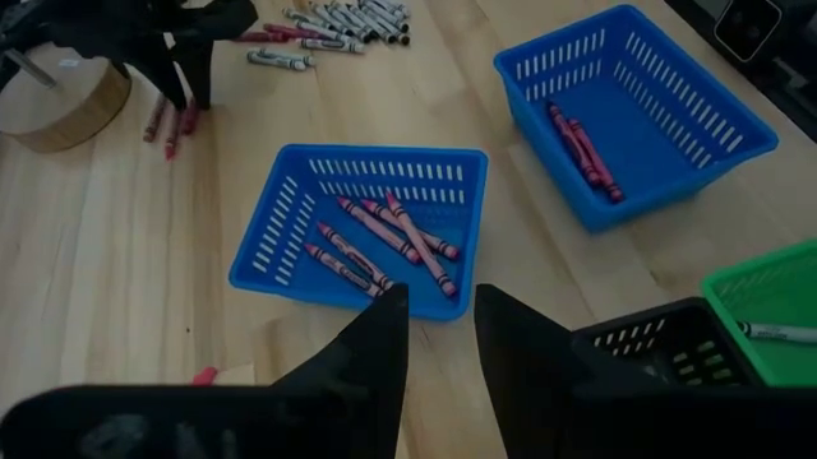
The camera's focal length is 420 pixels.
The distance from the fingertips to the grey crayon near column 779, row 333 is 23.8 cm.
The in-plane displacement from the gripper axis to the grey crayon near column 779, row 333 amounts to 19.9 cm right and 7.8 cm down.
